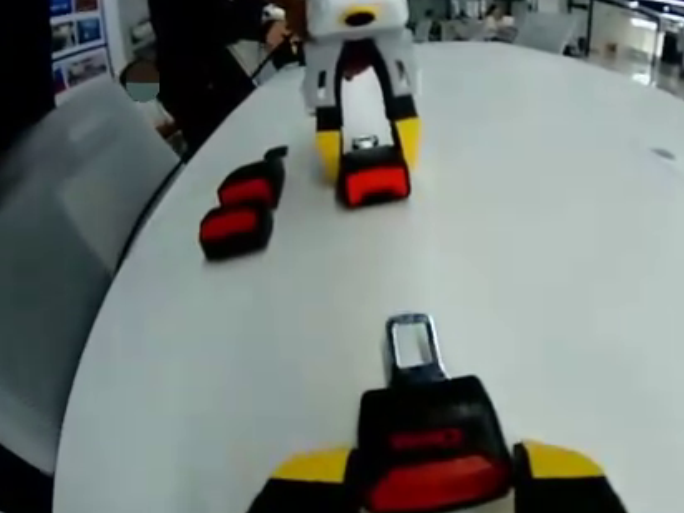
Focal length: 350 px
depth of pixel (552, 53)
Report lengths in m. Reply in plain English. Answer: Relative to the camera, pixel (552, 53) sits at a depth of 1.101 m.
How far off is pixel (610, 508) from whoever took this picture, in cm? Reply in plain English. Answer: Pixel (610, 508) lies at roughly 4.5 cm from the camera.
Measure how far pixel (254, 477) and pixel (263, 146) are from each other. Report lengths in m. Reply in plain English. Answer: The Euclidean distance from pixel (254, 477) to pixel (263, 146) measures 0.398 m.
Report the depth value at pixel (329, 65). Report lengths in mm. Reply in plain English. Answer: The depth of pixel (329, 65) is 260 mm.
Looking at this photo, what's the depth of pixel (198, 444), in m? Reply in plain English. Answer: The range from the camera to pixel (198, 444) is 0.139 m.
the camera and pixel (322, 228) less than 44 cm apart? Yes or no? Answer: Yes
